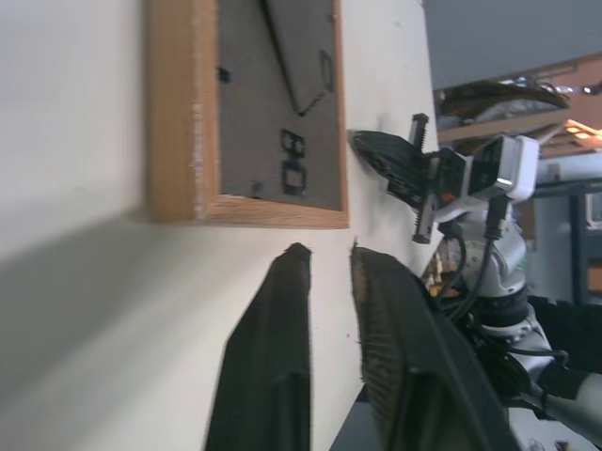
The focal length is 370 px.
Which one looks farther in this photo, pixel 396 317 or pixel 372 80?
pixel 372 80

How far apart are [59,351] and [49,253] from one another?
0.027 meters

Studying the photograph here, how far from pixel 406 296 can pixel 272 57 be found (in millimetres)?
115

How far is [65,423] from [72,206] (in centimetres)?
5.9

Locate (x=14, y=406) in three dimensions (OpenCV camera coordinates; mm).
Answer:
(-70, 44, 89)

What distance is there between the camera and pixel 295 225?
16.4cm

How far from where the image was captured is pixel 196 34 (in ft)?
0.354

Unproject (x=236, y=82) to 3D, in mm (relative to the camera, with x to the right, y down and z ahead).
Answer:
(-22, -49, 123)

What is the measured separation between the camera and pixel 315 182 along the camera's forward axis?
0.181m

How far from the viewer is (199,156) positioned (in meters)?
0.109

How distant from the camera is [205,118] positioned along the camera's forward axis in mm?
110

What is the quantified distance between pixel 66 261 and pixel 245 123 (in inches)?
2.73

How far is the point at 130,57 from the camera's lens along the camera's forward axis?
0.381 ft

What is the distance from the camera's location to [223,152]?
0.381 feet

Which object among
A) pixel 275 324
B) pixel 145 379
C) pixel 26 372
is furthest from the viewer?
pixel 145 379

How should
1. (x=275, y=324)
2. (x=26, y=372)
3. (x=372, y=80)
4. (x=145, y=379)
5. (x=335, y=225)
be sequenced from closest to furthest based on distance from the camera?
(x=275, y=324) → (x=26, y=372) → (x=145, y=379) → (x=335, y=225) → (x=372, y=80)

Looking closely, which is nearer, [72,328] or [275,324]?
[275,324]

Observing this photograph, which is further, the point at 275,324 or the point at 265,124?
the point at 265,124

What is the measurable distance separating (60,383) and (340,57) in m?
0.201

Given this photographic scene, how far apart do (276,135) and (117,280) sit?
0.256 feet

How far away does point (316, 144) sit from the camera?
0.601ft

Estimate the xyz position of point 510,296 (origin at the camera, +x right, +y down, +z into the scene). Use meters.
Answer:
(0.220, 0.073, 0.390)

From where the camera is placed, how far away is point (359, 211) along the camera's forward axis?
0.301 metres
